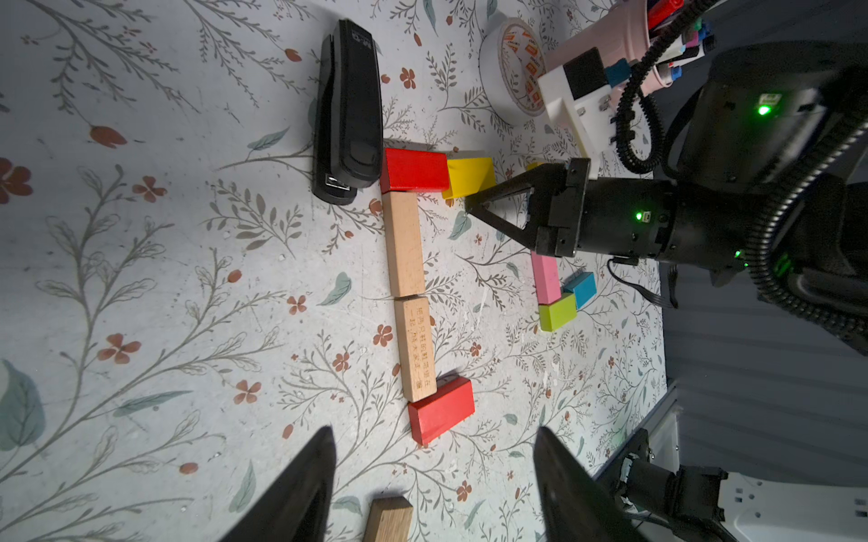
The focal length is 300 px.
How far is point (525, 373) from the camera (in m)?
0.346
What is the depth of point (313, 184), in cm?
20.2
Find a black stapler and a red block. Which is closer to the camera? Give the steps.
Black stapler: at (348, 136), depth ≈ 17.4 cm
Red block: at (444, 409), depth ≈ 25.4 cm
Compare the depths: 17.4 < 25.4
Closer: black stapler
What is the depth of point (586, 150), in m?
0.231
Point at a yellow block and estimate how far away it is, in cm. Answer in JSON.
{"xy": [471, 172], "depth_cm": 27.7}
